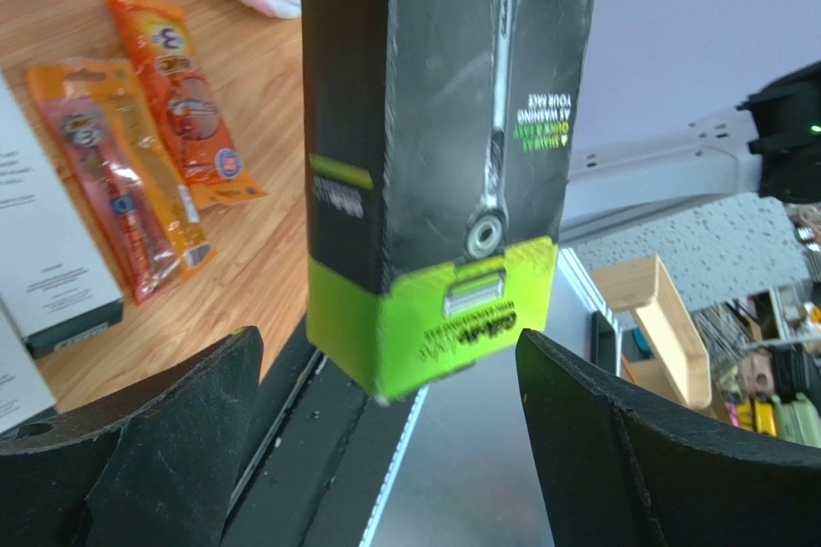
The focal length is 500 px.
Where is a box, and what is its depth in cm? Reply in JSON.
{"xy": [442, 78], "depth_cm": 15.5}
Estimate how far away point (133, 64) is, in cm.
36.8
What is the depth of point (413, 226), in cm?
16.5
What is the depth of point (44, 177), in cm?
28.8
